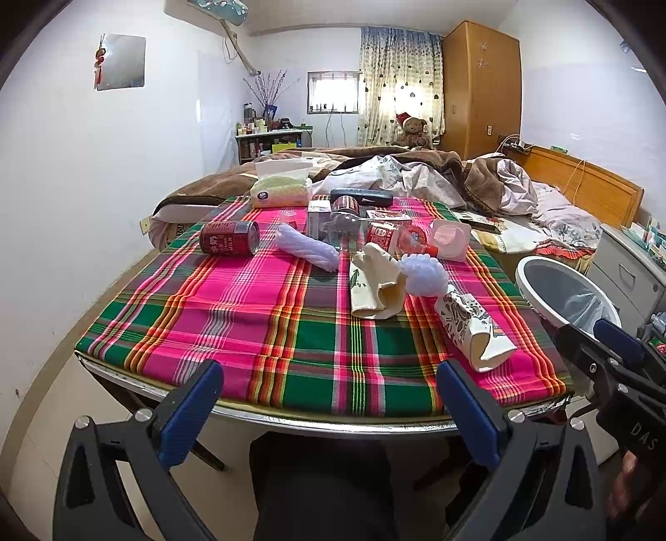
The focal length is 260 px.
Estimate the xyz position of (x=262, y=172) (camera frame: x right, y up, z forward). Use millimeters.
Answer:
(-157, 269, 545)

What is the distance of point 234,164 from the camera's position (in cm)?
226.7

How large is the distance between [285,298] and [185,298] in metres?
0.125

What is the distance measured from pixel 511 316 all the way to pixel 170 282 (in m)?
0.451

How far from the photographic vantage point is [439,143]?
2299 mm

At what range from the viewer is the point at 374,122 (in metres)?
2.293

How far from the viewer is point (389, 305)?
0.257 meters

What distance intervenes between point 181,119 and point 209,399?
2040mm

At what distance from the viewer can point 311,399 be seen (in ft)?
0.581

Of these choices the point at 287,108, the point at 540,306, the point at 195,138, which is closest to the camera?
the point at 540,306

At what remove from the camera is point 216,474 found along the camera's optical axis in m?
0.608

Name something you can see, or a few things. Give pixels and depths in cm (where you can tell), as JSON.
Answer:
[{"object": "crushed patterned paper cup", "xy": [475, 333], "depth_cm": 16.8}, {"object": "red can", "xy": [229, 237], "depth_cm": 34.4}, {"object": "cream paper cup", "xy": [375, 283], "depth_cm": 27.4}, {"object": "plaid-covered table", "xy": [258, 325], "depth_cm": 24.8}, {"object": "tissue pack", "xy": [283, 187], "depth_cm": 53.7}, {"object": "white bin", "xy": [562, 291]}]

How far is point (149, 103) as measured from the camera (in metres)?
0.967

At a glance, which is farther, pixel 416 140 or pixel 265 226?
pixel 416 140

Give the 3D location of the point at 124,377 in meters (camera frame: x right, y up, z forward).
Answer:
(-0.206, -0.090, 0.185)

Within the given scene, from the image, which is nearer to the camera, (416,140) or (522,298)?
(522,298)

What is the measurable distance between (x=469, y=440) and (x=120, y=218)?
1601 millimetres

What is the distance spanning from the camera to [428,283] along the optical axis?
7.75 inches
